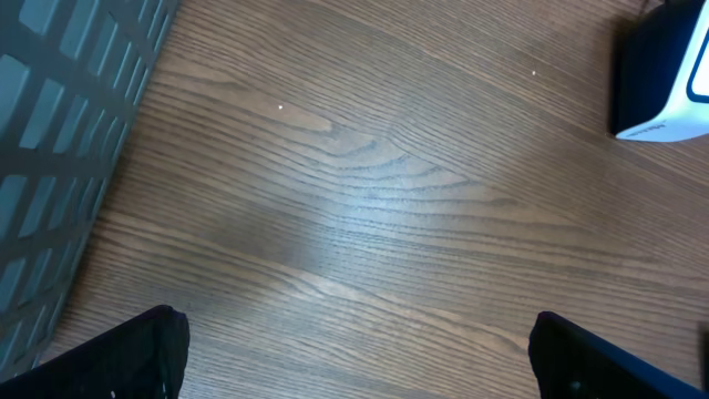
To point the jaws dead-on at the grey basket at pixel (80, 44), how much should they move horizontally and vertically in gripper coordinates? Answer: left: 10.4 centimetres, then up: 6.6 centimetres
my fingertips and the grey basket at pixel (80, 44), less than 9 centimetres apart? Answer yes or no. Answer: no
